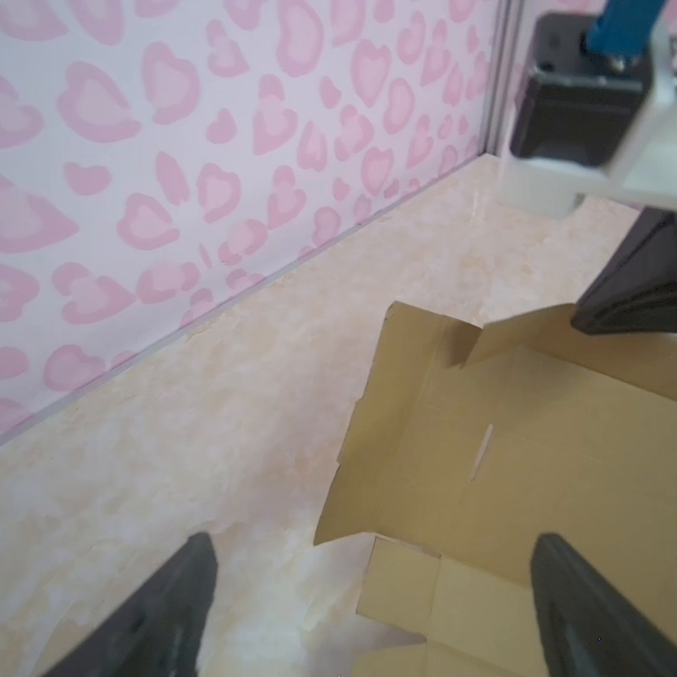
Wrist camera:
### Is the box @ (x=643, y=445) less than 50 cm away from the gripper tips or not? Write 1 for yes and 0 for no.
1

